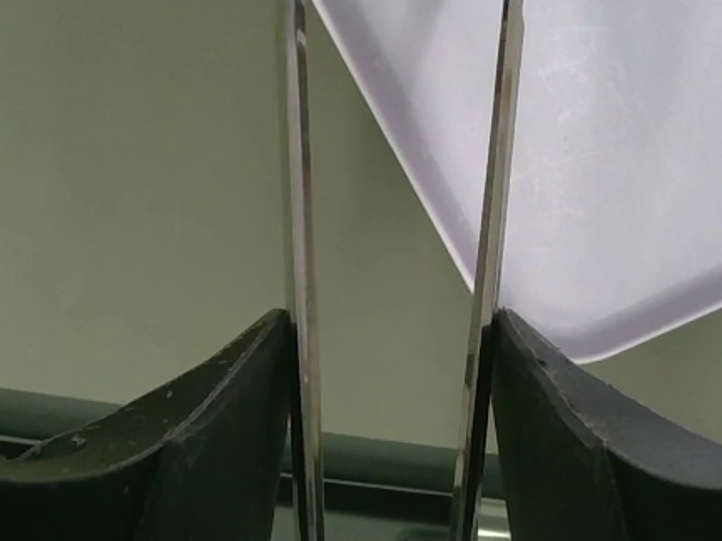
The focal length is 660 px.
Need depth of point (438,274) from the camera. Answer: 0.243 m.
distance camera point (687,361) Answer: 0.251 m.
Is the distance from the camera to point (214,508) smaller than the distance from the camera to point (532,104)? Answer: Yes.
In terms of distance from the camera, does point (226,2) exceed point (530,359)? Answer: Yes.
